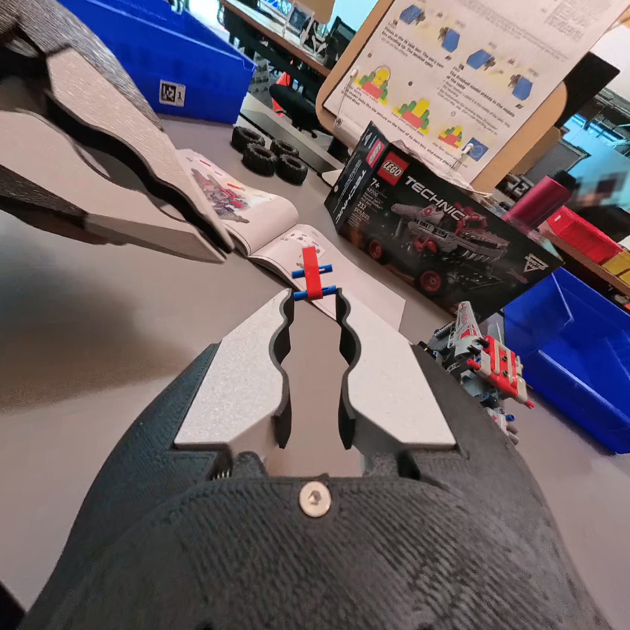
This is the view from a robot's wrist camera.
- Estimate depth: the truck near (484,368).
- It's about 0.192 m away.
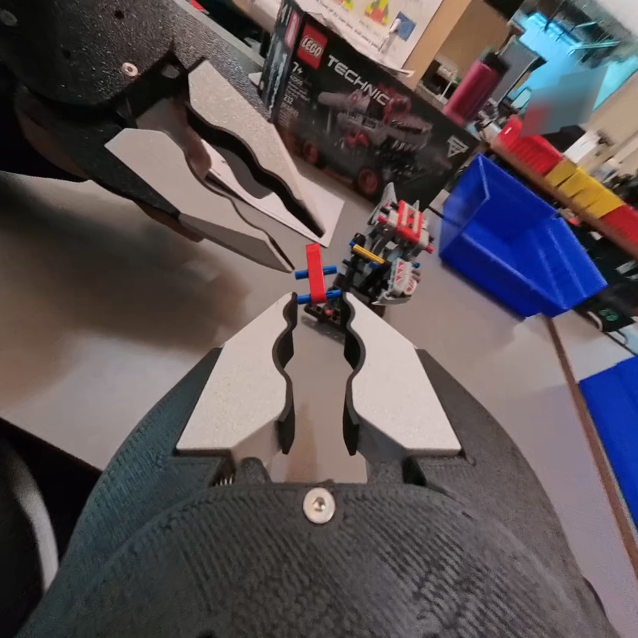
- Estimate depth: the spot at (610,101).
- It's about 4.834 m away.
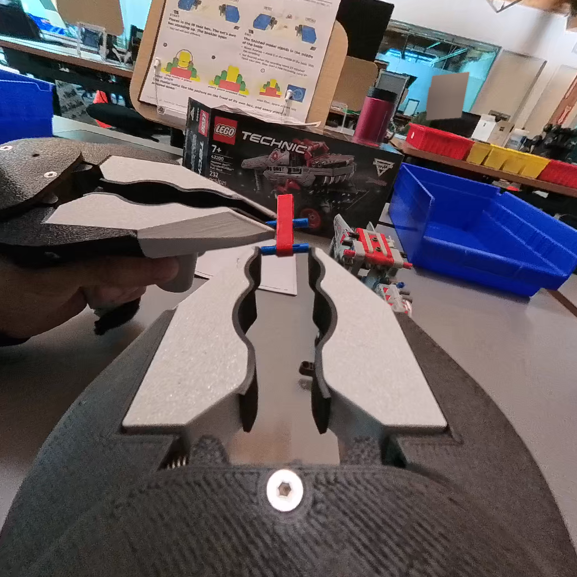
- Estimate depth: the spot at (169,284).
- It's about 0.178 m away.
